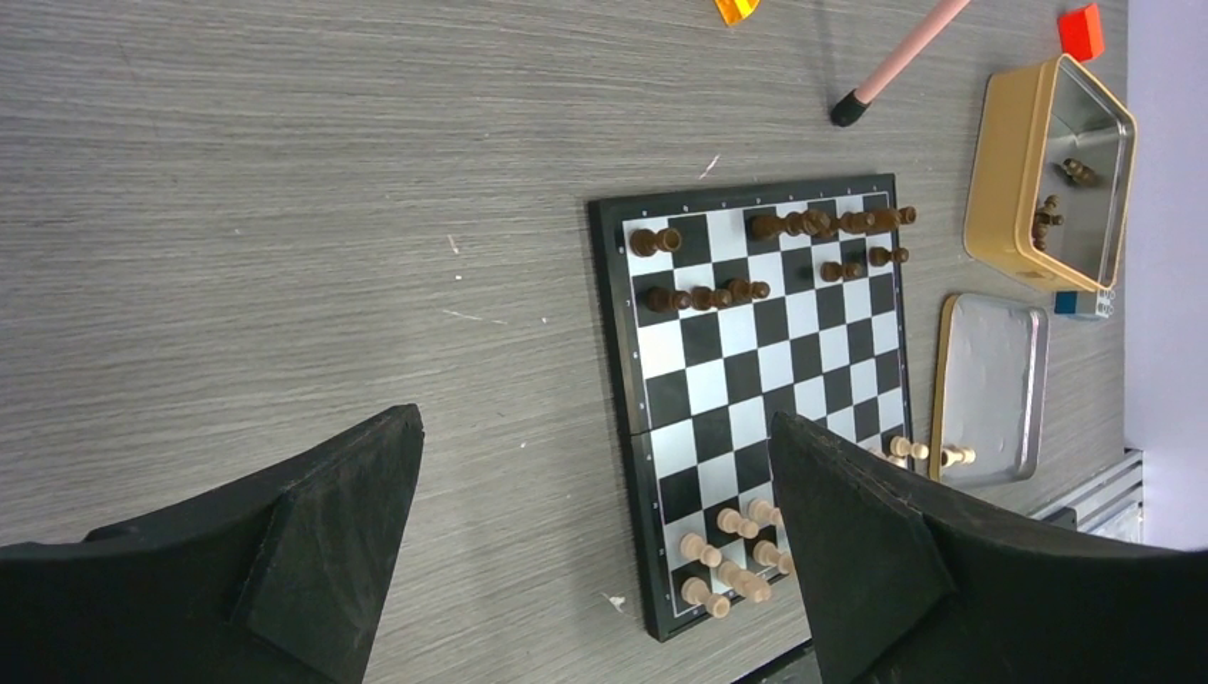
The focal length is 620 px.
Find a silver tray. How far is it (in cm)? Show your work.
Location: (992, 369)
Edges: (981, 484), (998, 300)
Span in pixels = sqrt((998 - 981)^2 + (484 - 300)^2) = 185 px
True span ≈ 18.6 cm
Distance = focal length * true span / span in pixels = 620 * 18.6 / 185 = 62.3 cm
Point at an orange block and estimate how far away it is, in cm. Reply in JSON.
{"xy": [1080, 27], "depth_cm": 63.8}
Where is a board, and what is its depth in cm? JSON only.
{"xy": [798, 352], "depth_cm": 44.6}
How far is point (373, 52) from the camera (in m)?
0.30
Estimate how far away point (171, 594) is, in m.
0.06
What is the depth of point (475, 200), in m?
0.33
